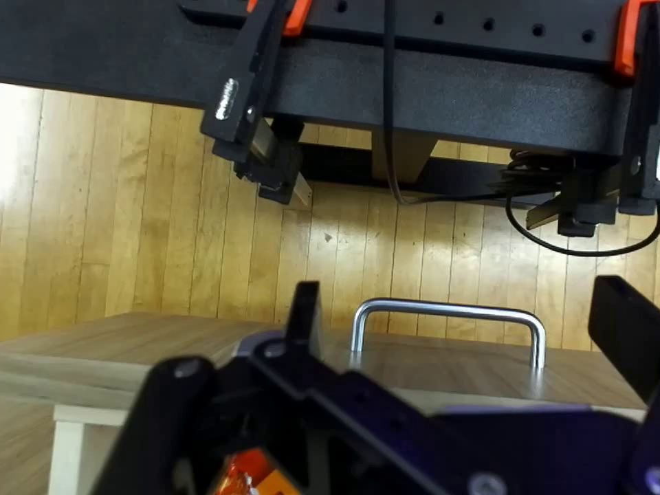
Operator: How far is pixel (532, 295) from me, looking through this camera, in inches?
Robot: 38.8 in
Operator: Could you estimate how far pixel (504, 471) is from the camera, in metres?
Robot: 0.069 m
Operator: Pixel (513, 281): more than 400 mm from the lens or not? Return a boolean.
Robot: true
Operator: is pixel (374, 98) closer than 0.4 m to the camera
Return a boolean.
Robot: true
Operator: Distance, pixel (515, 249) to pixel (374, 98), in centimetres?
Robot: 81.0 cm
